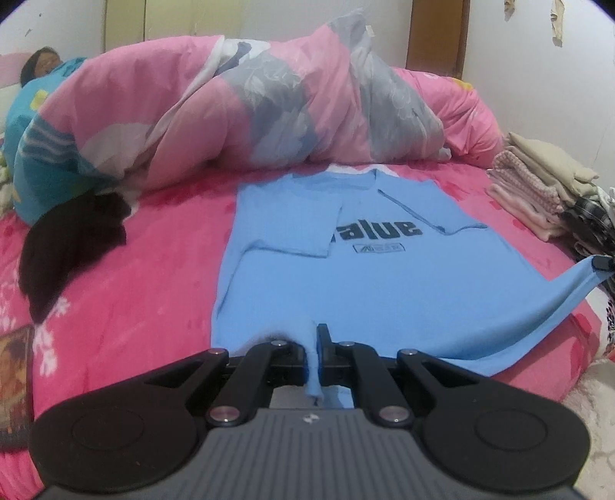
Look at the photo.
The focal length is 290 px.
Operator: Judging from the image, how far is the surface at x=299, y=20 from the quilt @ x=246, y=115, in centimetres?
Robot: Around 238.0 cm, point to point.
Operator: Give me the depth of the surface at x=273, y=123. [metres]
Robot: About 0.470 m from the camera.
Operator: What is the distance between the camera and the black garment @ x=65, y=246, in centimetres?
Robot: About 27.9 cm from the camera.
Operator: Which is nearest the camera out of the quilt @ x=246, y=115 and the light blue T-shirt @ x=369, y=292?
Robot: The light blue T-shirt is the nearer one.
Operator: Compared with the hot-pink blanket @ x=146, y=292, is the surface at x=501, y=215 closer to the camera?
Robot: no
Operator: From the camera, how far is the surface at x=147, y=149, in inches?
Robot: It's about 16.3 in away.
